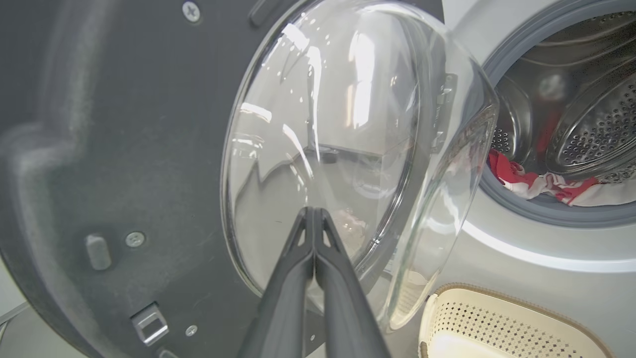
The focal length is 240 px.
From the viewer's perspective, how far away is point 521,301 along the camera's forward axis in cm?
49.6

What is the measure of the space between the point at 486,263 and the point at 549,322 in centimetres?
15.4

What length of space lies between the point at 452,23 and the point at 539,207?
0.346 m

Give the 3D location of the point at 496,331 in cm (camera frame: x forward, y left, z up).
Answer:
(51.8, -39.4, -30.4)

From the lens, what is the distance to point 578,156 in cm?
39.6

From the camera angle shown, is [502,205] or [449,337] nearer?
[502,205]

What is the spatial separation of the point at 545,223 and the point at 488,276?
6.40 inches

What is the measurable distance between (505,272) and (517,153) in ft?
0.802

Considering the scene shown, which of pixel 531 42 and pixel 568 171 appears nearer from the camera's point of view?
pixel 531 42

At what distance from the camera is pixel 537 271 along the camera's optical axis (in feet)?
1.490

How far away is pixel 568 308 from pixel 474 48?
52.3cm

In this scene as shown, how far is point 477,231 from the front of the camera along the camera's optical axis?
484 millimetres

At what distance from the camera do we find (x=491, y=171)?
0.438m

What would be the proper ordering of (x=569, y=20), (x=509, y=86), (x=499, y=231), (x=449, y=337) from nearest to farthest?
(x=569, y=20) < (x=509, y=86) < (x=499, y=231) < (x=449, y=337)

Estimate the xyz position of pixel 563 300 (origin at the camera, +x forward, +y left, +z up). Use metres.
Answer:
(0.450, -0.481, -0.209)

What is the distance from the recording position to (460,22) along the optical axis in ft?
1.167

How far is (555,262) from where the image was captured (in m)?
0.429

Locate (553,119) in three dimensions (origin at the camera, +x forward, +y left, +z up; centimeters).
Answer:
(40.0, -40.9, 12.9)

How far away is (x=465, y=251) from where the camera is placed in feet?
1.706

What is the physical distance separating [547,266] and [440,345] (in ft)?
0.900

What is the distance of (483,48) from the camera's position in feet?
1.173

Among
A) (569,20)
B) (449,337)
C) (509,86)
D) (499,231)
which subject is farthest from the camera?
(449,337)

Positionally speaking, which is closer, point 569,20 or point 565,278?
point 569,20
